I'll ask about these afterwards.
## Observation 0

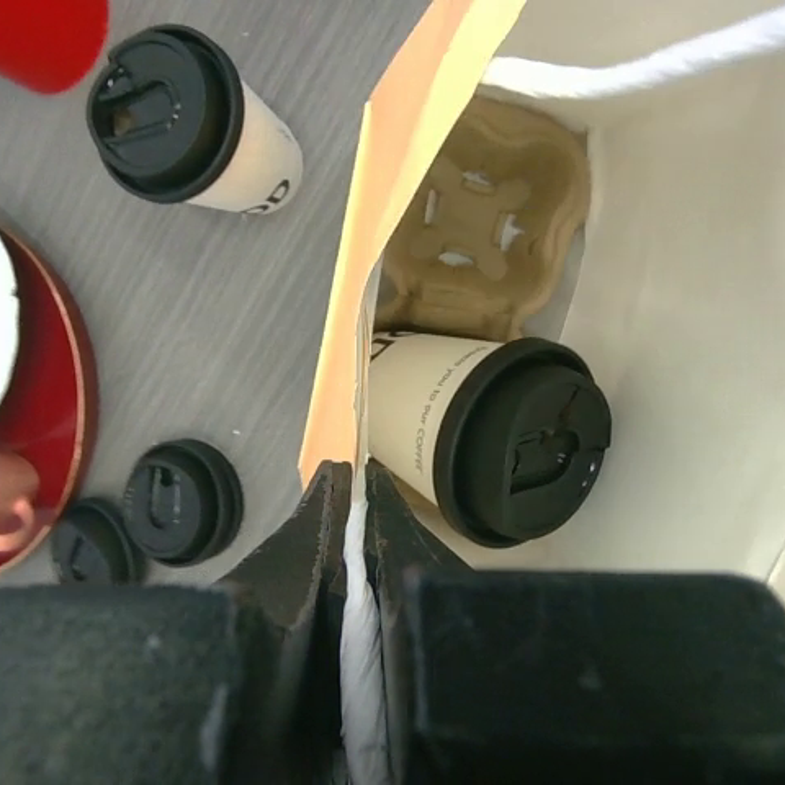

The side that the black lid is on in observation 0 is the left.
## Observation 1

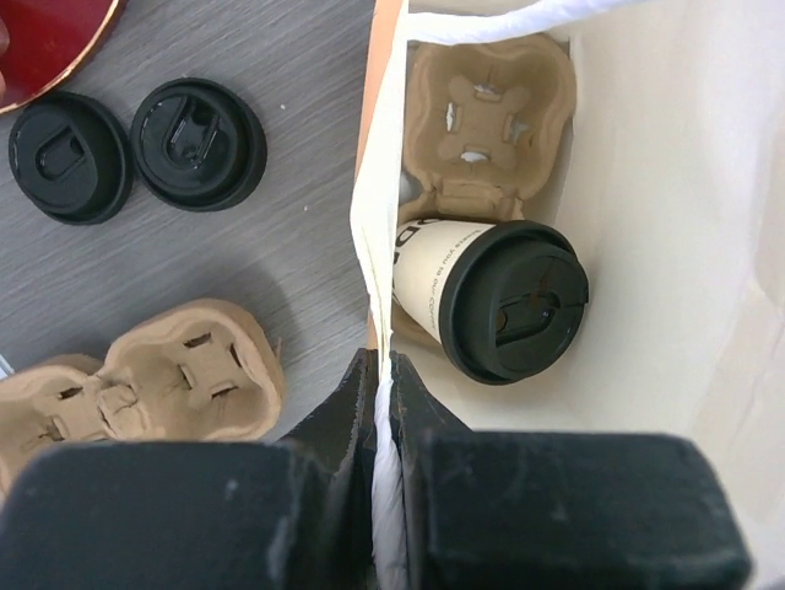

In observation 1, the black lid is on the left.
